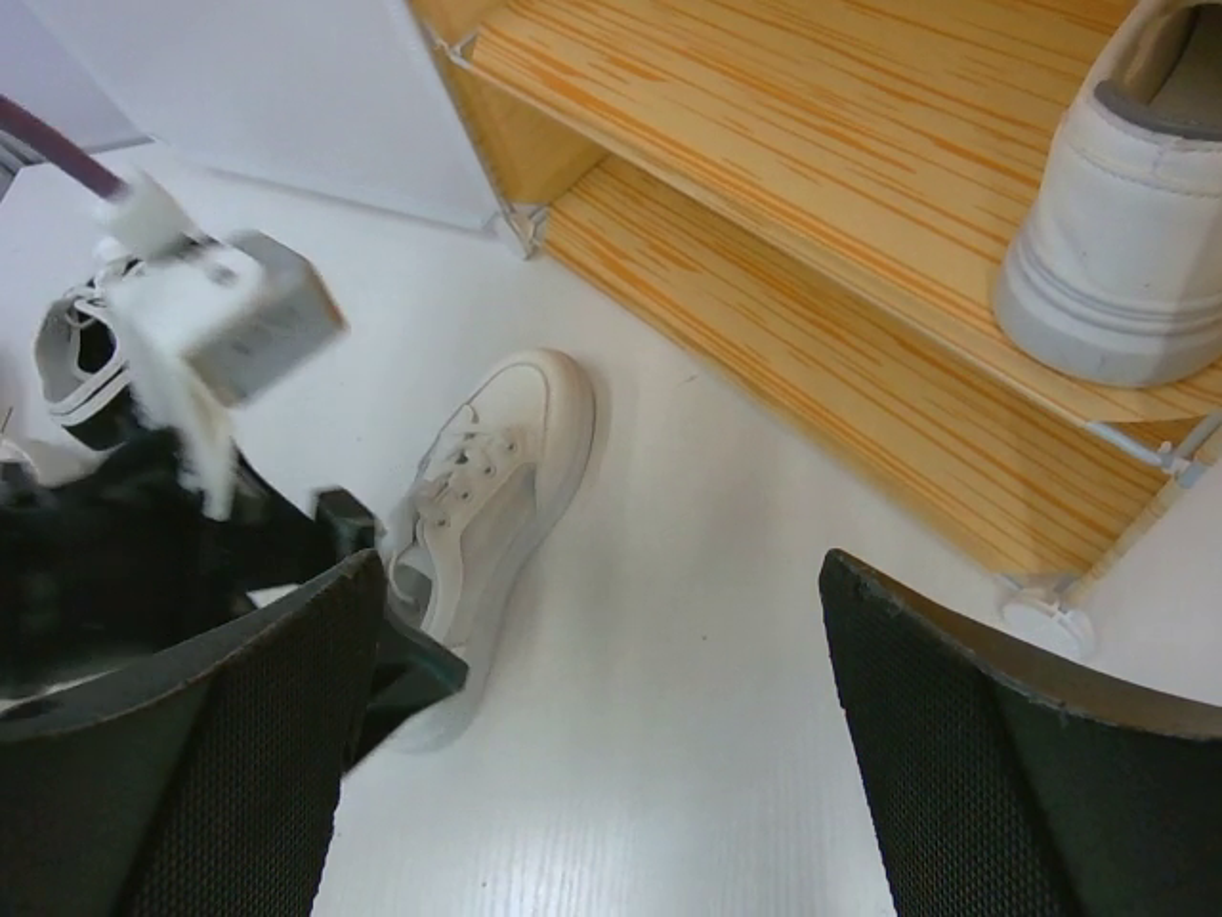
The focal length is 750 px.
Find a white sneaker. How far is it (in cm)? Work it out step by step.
Location: (1110, 285)
Edges: (1107, 44), (1107, 383)
Size in pixels = 383 - 44 = 339 px
True size ~ 9.0 cm
Depth = focal length * true size / size in pixels = 750 * 9.0 / 339 = 19.9 cm
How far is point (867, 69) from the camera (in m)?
0.320
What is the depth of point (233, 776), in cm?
8.9
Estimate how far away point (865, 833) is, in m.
0.328
